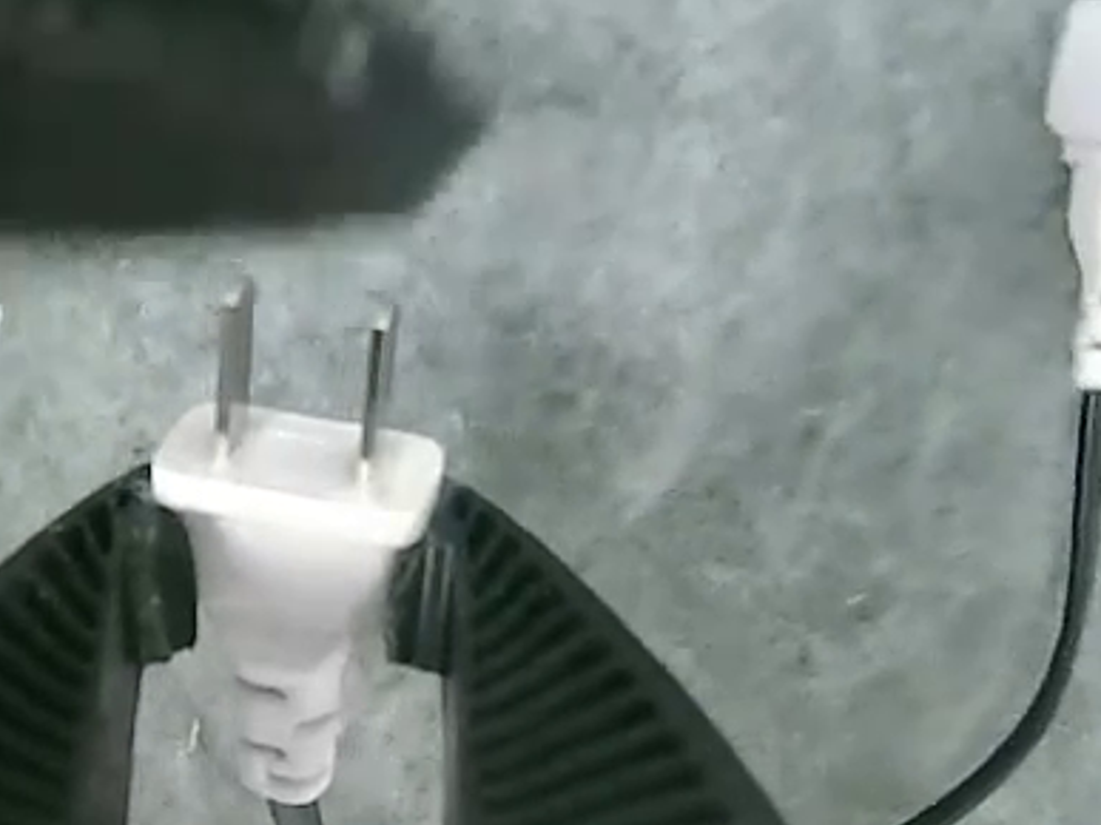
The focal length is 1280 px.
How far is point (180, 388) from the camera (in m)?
0.189
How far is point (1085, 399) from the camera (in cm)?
20.6
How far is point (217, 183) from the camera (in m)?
0.061
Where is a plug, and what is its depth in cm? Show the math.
Position in the image: (302, 504)
Endpoints: (154, 489), (389, 577)
Apparent size = √((389 − 154)² + (577 − 489)²) = 251 px
Actual size ≈ 2.3 cm
Distance from the camera = focal length × actual size / apparent size = 1280 × 2.3 / 251 = 11.7 cm
